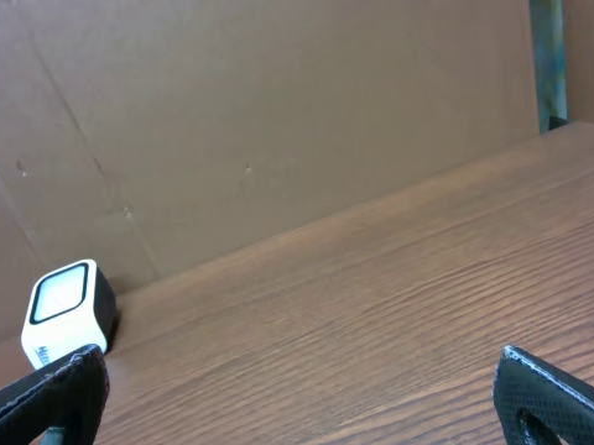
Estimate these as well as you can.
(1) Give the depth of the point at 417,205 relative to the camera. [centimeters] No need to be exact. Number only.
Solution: 57
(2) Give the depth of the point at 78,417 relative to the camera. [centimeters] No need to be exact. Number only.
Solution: 8
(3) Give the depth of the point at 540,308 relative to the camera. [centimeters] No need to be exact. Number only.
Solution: 33
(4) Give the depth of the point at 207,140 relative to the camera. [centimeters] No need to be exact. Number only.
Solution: 58
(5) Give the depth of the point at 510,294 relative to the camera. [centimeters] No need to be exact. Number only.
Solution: 36
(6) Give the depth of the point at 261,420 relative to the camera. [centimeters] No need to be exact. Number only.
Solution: 33
